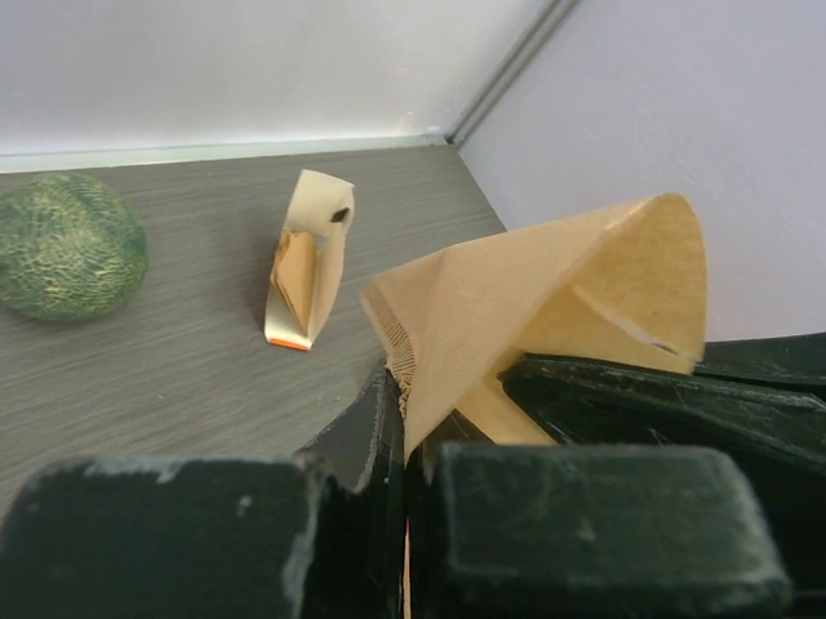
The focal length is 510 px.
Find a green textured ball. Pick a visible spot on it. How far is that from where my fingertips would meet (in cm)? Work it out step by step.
Where the fingertips would meet: pixel (402, 374), depth ≈ 14.9 cm
Green textured ball: pixel (65, 246), depth ≈ 37.3 cm
Forward = object depth - fingertip depth = 37.3 - 14.9 = 22.4 cm
Right of the fingertips ≈ -25.6 cm
Down from the fingertips ≈ -6.7 cm
Straight-line distance = √(forward² + right² + down²) = √(22.4² + (-25.6)² + (-6.7)²) = 34.7 cm
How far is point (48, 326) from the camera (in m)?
0.442
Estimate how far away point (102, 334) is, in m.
0.461
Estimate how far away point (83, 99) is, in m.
0.496
